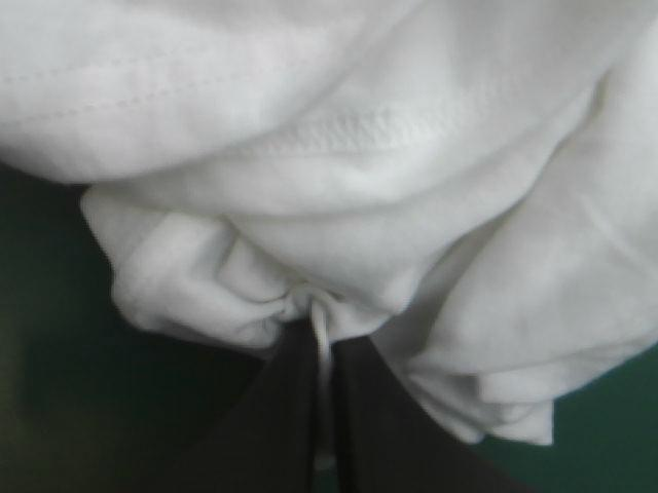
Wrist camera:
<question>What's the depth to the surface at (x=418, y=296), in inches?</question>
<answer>The surface at (x=418, y=296) is at a depth of 4.5 in.</answer>
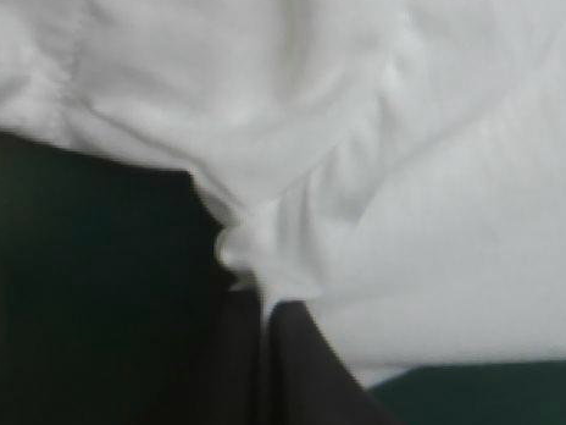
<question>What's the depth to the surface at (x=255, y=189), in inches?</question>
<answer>The surface at (x=255, y=189) is at a depth of 4.7 in.</answer>
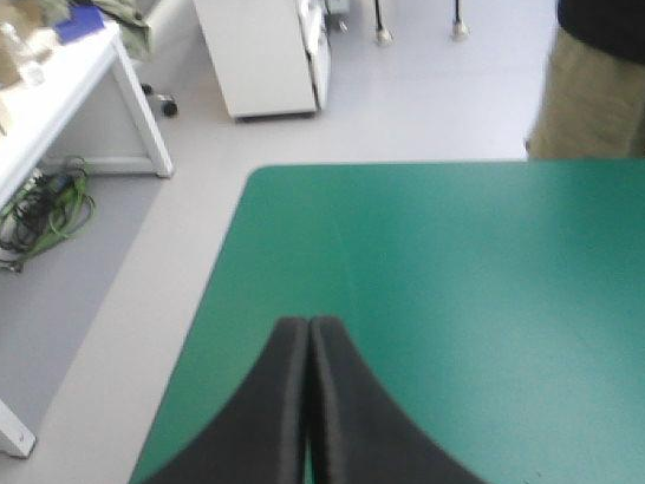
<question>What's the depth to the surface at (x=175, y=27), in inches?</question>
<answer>The surface at (x=175, y=27) is at a depth of 120.2 in.</answer>
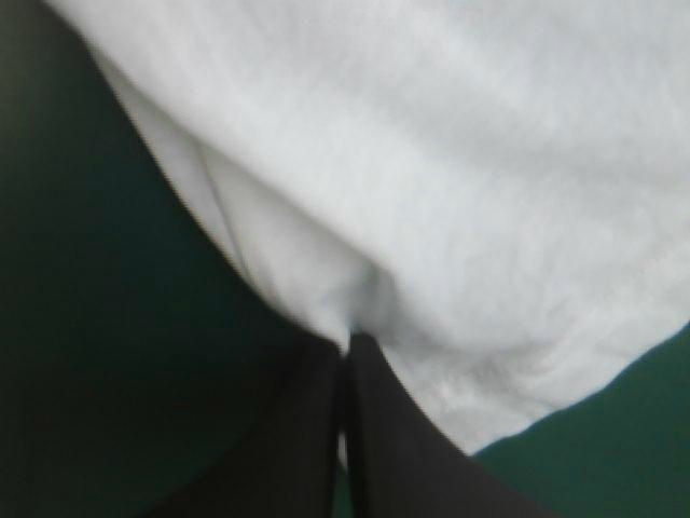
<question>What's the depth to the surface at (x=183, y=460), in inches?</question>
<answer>The surface at (x=183, y=460) is at a depth of 4.5 in.</answer>
